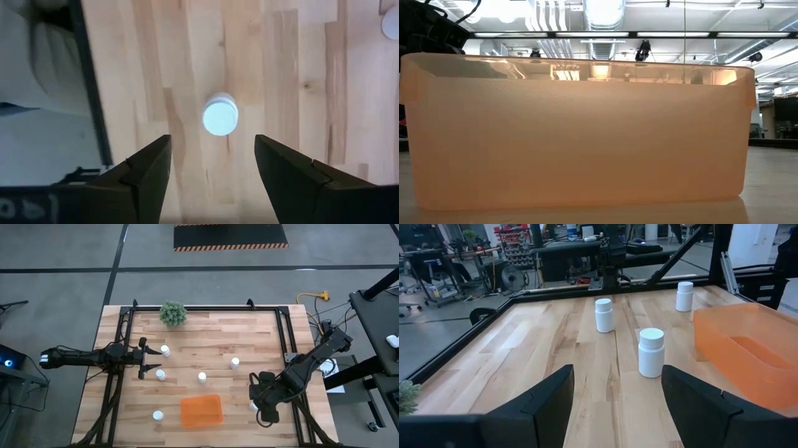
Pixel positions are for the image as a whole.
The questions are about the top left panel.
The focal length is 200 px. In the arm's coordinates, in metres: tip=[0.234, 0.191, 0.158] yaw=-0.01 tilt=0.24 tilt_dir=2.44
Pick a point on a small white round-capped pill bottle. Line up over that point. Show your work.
Small white round-capped pill bottle: at (220, 117)
Going straight down, the gripper lands at: (226, 108)
Gap right in the picture ≈ -0.007 m
Gap up in the picture ≈ -0.009 m
Picture right, in the arm's axes = (cos(yaw), sin(yaw)) = (cos(-0.01), sin(-0.01)) = (1.000, -0.010)
Picture up, in the arm's axes = (-sin(yaw), cos(yaw)) = (0.010, 1.000)
Move = gap right * picture right + gap up * picture up = -0.007 * (1.000, -0.010) + (-0.009) * (0.010, 1.000) = (-0.007, -0.009) m
Target = tip + move = (0.234, 0.191) + (-0.007, -0.009) = (0.227, 0.182) m
Distance to move = sqrt((-0.007)^2 + (-0.009)^2) = 0.011 m
Lined up to begin with (within 0.02 m)? 0.011 < 0.02, so yes
